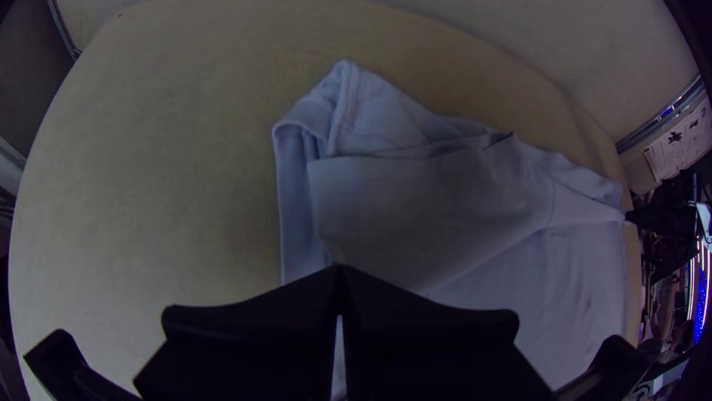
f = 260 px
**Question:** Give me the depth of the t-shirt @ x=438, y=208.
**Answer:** About 6 inches

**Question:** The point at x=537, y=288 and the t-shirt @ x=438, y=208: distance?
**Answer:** About 5 inches

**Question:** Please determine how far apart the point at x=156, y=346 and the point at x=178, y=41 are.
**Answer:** About 10 inches

